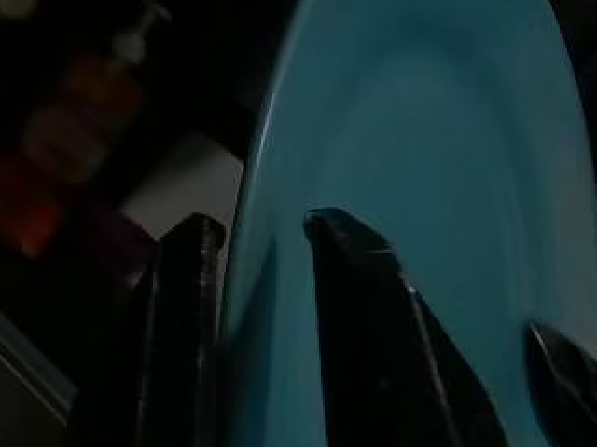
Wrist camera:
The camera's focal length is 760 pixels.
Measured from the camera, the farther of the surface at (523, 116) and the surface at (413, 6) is the surface at (523, 116).
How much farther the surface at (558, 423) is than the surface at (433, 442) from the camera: 0.169 m.
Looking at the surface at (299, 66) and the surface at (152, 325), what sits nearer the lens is the surface at (152, 325).
